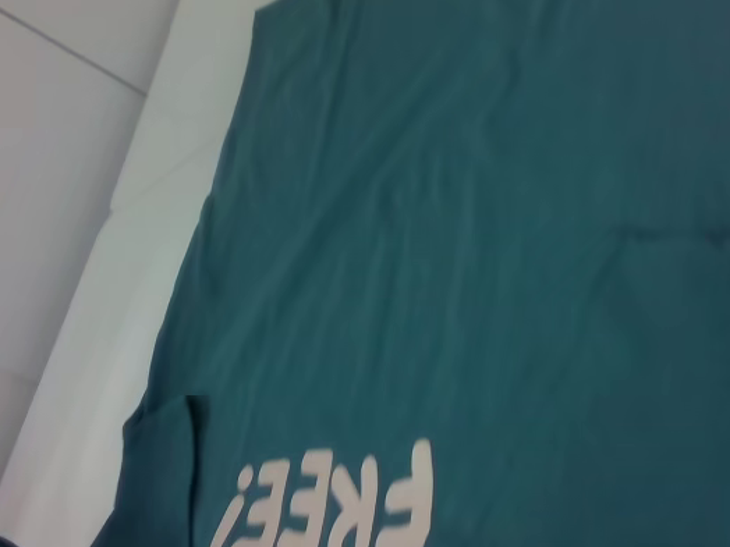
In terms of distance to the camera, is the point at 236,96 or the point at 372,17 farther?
the point at 236,96

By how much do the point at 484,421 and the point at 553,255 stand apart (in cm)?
7.4

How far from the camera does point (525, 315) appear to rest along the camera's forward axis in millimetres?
351

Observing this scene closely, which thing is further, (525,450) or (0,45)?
(0,45)

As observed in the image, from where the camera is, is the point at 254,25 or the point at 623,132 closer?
the point at 623,132

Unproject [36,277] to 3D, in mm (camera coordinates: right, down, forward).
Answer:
(-405, 5, 1046)

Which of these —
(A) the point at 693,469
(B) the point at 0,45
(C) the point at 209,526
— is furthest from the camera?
(B) the point at 0,45

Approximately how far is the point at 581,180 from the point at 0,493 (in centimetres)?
77.7

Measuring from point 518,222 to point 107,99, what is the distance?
880 millimetres

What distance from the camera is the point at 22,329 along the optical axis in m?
1.029

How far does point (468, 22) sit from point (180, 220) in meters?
0.383

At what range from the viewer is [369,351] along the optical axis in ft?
1.425

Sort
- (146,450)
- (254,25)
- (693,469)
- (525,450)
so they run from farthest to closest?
(254,25)
(146,450)
(525,450)
(693,469)

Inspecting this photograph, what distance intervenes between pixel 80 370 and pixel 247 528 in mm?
443

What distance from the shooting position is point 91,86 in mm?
1116

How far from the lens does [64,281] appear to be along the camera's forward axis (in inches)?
41.93

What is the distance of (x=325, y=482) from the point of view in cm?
41.7

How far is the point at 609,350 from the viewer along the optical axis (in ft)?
1.017

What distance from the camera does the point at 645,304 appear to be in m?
0.305

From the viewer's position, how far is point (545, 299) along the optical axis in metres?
0.345

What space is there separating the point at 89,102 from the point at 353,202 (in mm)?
719

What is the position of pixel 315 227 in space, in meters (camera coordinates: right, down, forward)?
(-0.032, -0.029, 0.539)

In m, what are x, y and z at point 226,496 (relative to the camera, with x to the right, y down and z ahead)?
(-0.081, 0.130, 0.490)
